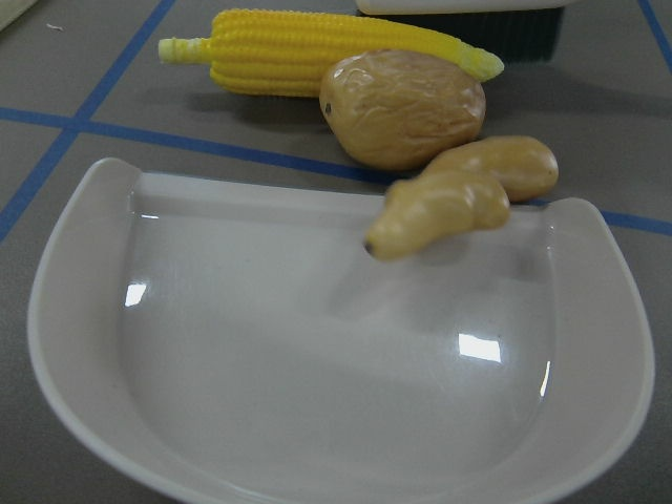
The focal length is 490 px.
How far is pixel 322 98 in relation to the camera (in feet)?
0.892

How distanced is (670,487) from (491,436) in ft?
0.234

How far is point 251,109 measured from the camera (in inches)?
11.92

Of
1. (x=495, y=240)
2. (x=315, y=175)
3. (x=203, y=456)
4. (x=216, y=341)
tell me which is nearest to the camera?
(x=203, y=456)

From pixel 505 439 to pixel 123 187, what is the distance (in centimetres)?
21.1

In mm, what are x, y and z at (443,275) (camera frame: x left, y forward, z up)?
(-52, 239, -10)

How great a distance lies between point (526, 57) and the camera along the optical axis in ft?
1.088

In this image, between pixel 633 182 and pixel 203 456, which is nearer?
pixel 203 456

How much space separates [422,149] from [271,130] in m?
0.093

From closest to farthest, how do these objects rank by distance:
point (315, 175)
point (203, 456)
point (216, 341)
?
point (203, 456), point (216, 341), point (315, 175)

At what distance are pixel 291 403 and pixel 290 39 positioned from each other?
0.200 m

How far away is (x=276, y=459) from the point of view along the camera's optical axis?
183mm

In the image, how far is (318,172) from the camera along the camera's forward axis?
27.5cm

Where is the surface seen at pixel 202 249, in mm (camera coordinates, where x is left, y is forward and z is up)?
(65, 237, 3)

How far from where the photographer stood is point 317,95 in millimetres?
302

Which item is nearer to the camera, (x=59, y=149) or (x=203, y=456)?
(x=203, y=456)

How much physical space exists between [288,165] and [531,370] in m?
0.164

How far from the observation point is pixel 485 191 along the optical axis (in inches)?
8.69

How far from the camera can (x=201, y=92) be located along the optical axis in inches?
12.15

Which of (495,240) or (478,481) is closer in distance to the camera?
(478,481)

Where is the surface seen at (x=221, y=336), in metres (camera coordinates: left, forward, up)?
(0.050, 0.211, -0.035)

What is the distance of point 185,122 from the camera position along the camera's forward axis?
0.291m

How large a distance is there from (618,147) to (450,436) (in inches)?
8.95
